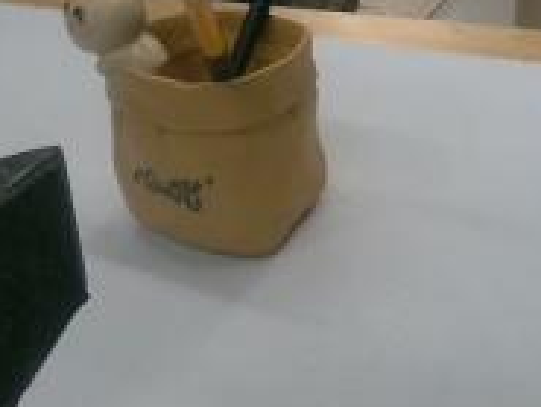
Of the point at (460, 188) and the point at (235, 48), the shallower in depth is the point at (235, 48).
The camera is separated from the point at (7, 13) by 54.6 cm.
The point at (527, 244) has a depth from the camera of 23.6 cm.
Measured from the camera, the point at (492, 285) is 22.2 cm away.
